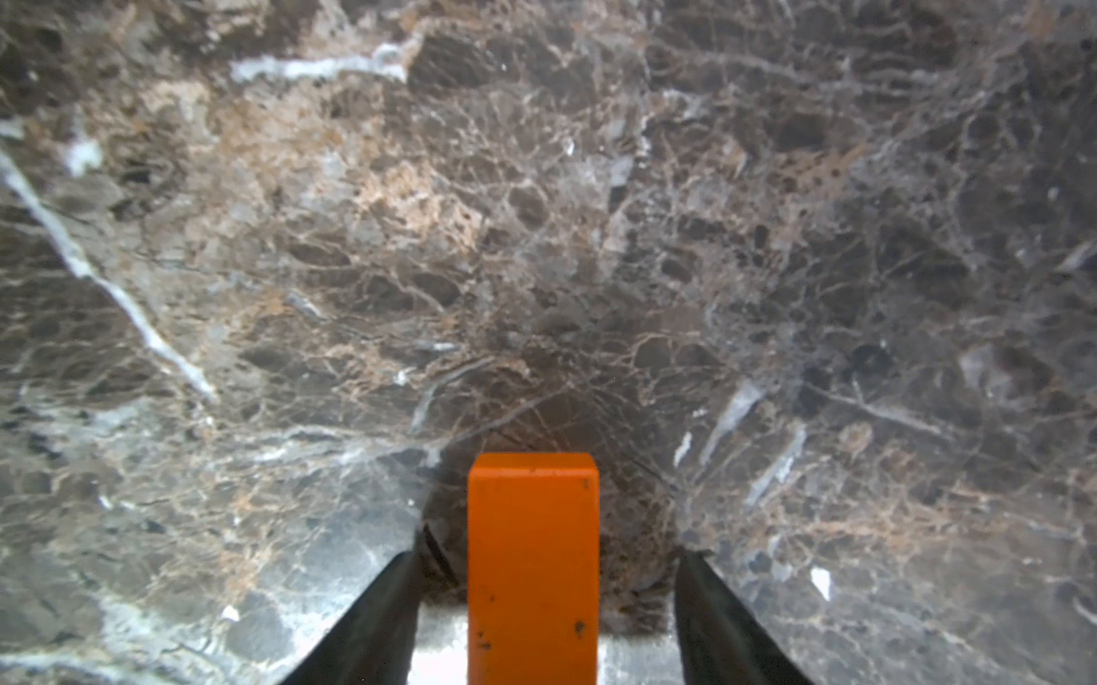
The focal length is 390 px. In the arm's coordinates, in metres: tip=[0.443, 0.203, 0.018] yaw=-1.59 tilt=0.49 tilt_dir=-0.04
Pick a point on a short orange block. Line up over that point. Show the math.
Short orange block: pixel (532, 564)
Spot straight below the gripper: (545, 571)
Gap right in the picture ≈ -0.003 m
Gap up in the picture ≈ 0.007 m
Picture right, in the arm's axes = (cos(yaw), sin(yaw)) = (cos(-1.59), sin(-1.59)) = (-0.019, -1.000)
Picture up, in the arm's axes = (-sin(yaw), cos(yaw)) = (1.000, -0.019)
Move = gap right · picture right + gap up · picture up = -0.003 · (-0.019, -1.000) + 0.007 · (1.000, -0.019) = (0.007, 0.003) m
New position = tip + move = (0.443, 0.203) + (0.007, 0.003) = (0.450, 0.206) m
Length of the move = √(0.007² + 0.003²) = 0.008 m
Lined up before moving (within 0.02 m)? 0.008 < 0.02, so yes
